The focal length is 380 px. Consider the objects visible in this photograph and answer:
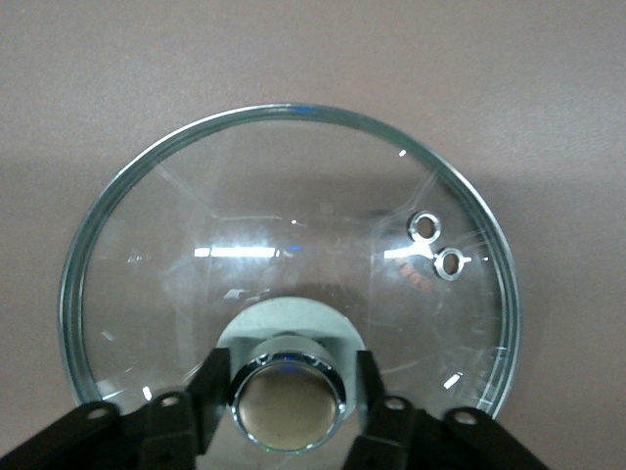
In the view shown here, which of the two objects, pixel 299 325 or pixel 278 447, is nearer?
pixel 278 447

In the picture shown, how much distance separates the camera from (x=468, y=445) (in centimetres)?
9.8

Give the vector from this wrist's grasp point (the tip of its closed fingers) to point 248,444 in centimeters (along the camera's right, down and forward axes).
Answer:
(-2.8, 5.6, 5.3)

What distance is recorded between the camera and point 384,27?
0.594 feet

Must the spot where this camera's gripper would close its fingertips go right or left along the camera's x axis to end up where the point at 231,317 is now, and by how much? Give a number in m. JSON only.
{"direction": "left", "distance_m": 0.035}

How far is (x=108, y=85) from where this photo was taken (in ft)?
0.597

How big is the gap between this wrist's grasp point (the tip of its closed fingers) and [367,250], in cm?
7.6

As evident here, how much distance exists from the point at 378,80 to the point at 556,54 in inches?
3.51

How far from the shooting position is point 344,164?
191mm

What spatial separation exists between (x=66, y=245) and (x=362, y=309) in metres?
0.159

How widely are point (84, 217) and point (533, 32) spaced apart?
0.241m

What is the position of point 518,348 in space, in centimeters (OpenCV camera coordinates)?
(11.0, 5.9, 20.4)

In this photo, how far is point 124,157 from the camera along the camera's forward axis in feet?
0.616

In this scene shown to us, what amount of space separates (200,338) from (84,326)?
0.062 metres

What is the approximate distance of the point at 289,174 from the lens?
19.1 cm

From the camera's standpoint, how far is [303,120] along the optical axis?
187mm

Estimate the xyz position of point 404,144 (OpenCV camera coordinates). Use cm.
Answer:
(4.4, -4.7, 19.0)

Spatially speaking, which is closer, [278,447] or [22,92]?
[278,447]

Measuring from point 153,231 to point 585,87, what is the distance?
23.1cm

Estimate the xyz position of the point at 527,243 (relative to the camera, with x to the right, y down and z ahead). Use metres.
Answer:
(0.113, 0.002, 0.202)

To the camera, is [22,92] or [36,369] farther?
[36,369]

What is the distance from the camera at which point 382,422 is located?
0.105m

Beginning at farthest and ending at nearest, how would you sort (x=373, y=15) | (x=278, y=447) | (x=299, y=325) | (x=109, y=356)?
(x=109, y=356), (x=373, y=15), (x=299, y=325), (x=278, y=447)

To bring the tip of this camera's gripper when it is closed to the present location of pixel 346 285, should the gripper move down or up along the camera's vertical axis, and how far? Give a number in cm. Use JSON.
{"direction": "up", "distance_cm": 3.8}

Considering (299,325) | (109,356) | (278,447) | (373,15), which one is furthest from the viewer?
(109,356)

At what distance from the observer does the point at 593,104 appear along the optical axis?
0.624 feet

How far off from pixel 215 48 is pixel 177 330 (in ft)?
0.475
